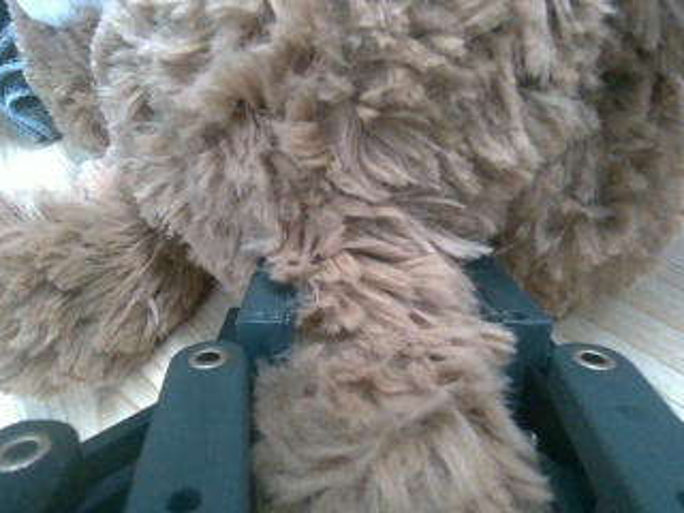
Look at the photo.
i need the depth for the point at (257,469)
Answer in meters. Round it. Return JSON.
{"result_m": 0.06}
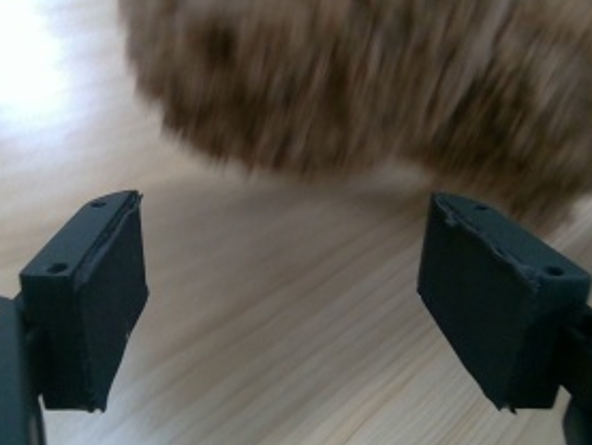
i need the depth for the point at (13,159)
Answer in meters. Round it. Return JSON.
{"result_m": 0.26}
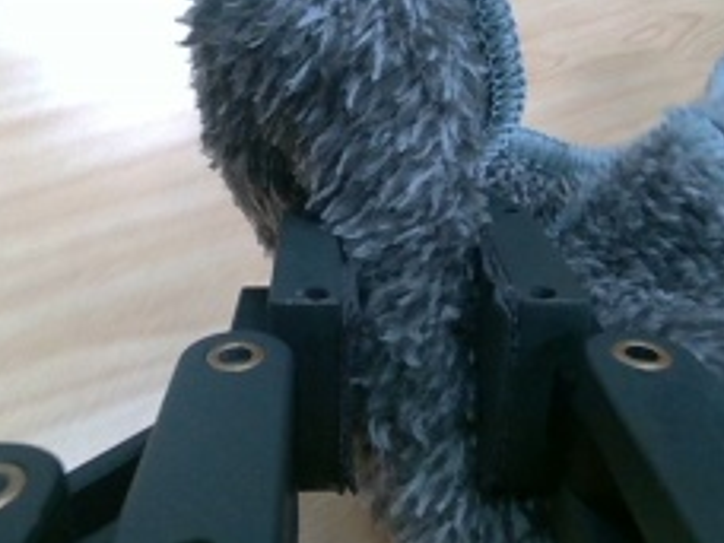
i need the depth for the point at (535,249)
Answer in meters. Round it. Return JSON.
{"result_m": 0.10}
